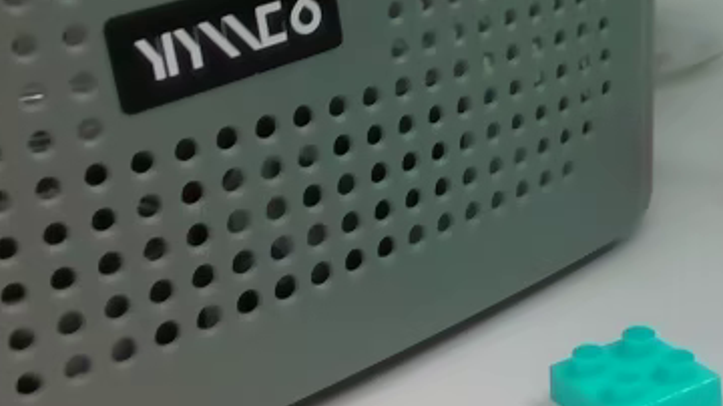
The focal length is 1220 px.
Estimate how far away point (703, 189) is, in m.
0.455
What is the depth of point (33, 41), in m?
0.253
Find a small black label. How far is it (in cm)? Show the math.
Pixel: (177, 51)
Opposite edges: (113, 68), (336, 8)
Size in the image = √((336 − 113)² + (68 − 8)²) = 231 px
Actual size ≈ 5.6 cm
Depth = focal length × actual size / size in the image = 1220 × 5.6 / 231 = 29.6 cm
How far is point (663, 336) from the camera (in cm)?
34.7
